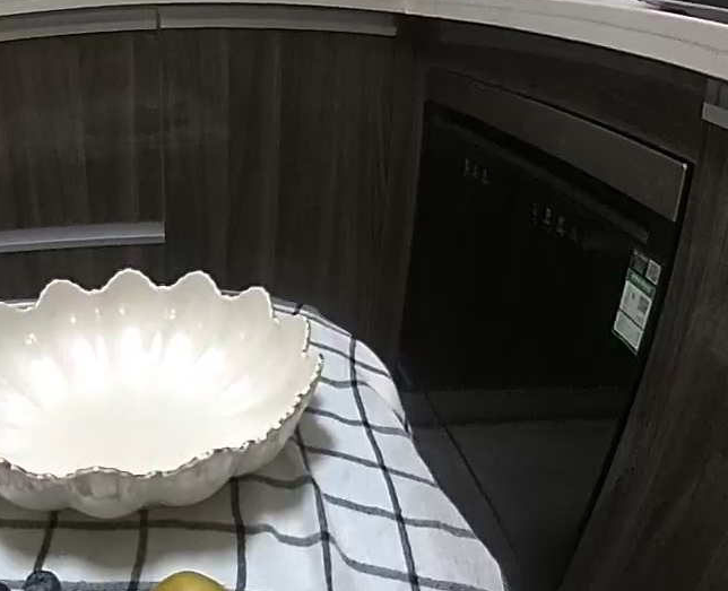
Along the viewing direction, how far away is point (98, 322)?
56.2 cm

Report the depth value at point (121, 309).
57.2 cm

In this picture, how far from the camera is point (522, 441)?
82.5 cm

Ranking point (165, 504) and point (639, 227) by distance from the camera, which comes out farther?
point (639, 227)

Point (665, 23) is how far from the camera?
48.6 cm

